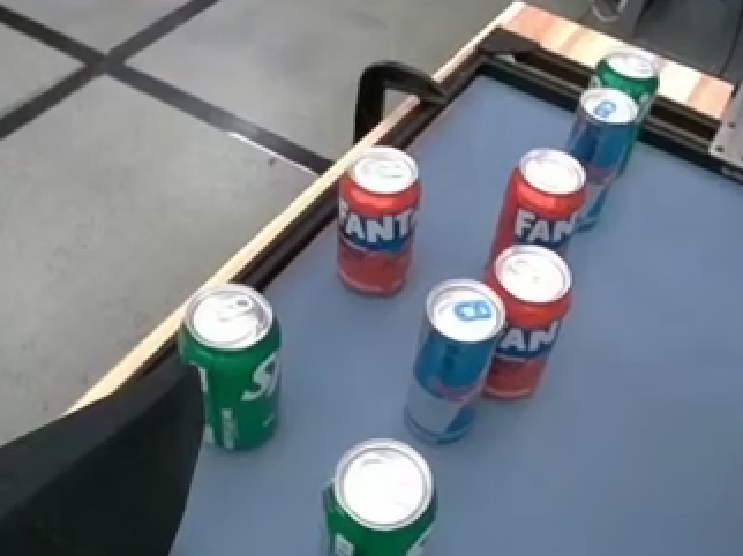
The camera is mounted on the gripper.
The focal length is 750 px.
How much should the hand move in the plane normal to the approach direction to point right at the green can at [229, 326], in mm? The gripper should go 128 mm left and 145 mm down.
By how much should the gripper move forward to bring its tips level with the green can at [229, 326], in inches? I'd say 13.5 in.
